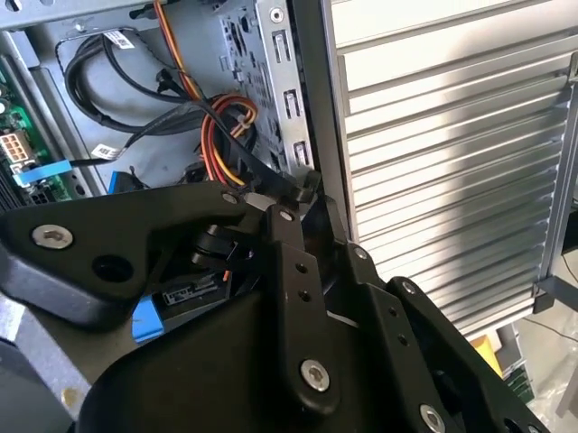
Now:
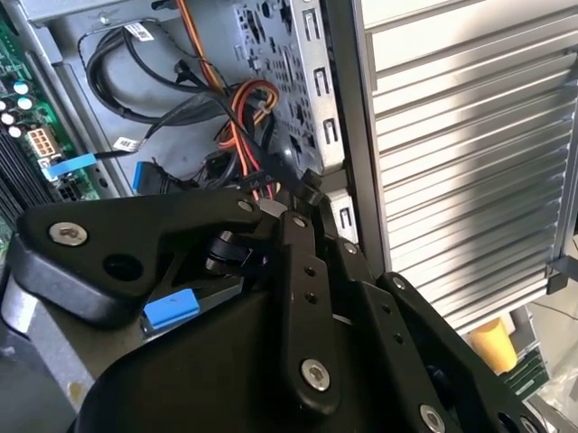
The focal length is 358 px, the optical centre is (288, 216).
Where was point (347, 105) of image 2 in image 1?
[318, 127]
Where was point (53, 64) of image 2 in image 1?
[30, 68]
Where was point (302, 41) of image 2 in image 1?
[271, 62]
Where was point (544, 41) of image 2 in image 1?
[534, 62]
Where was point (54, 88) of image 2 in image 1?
[30, 92]
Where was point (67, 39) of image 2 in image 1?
[45, 43]
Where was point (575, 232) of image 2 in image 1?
[563, 252]
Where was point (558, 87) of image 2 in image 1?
[549, 108]
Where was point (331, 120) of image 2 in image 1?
[302, 143]
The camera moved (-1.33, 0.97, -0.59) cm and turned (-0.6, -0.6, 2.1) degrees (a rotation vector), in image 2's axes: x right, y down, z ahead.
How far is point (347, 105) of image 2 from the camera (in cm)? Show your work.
Same point in image 1: (318, 127)
Lens distortion: small
Corrected for the turn = (318, 127) rotated by (0.6, 0.6, -2.1) degrees = (318, 122)
Parallax in x = 318 - 347 = -29 px
Pixels from centre = 318 - 288 = 30 px
Depth = (focal length * move right - pixels from centre * move ahead) / parallax = (358 * (-1.33) - 30 * (-0.59)) / (-29) = (-476.14 - (-17.7)) / (-29) = -458.44 / (-29) = 15.8 cm
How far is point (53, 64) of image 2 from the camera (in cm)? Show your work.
Same point in image 1: (30, 68)
Lens distortion: small
Corrected for the turn = (30, 68) rotated by (0.6, 0.6, -2.1) degrees = (29, 74)
Parallax in x = 29 - 53 = -24 px
Pixels from centre = 29 - 288 = -259 px
Depth = (focal length * move right - pixels from centre * move ahead) / parallax = (358 * (-1.33) - (-259) * (-0.59)) / (-24) = (-476.14 - 152.81) / (-24) = -628.95 / (-24) = 26.2 cm
